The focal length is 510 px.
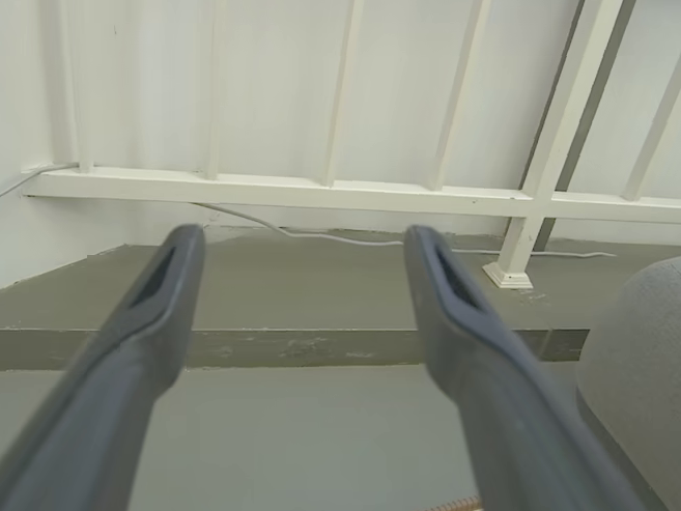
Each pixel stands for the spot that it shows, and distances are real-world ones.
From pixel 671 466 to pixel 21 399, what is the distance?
2.587 feet

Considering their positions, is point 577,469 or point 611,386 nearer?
point 577,469

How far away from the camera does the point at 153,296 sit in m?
0.087

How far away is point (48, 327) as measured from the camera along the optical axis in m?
0.687

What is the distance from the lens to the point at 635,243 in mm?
1248

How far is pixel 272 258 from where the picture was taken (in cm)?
94.2

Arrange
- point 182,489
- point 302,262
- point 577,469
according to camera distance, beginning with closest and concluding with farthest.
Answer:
point 577,469, point 182,489, point 302,262

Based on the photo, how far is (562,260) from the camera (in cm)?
111.1

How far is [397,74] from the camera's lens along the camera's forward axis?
3.150ft

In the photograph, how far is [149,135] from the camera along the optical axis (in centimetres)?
83.9

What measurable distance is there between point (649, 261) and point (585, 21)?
23.94 inches

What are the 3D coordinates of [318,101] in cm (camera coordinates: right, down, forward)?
(-4.4, -30.5, 97.9)

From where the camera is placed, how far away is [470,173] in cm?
111.8

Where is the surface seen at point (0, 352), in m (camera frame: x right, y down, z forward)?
(-0.485, 0.142, 0.679)

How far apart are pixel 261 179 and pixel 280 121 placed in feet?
0.795

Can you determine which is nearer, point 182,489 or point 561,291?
point 182,489

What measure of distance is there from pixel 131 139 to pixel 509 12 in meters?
0.730

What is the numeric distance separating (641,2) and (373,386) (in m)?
0.863

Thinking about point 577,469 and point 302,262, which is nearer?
point 577,469

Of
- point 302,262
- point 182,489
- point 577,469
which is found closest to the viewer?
point 577,469

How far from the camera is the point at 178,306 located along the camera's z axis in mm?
87

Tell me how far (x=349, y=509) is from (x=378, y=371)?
24.3 centimetres

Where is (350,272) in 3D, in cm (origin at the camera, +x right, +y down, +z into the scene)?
(1.6, 2.9, 94.2)
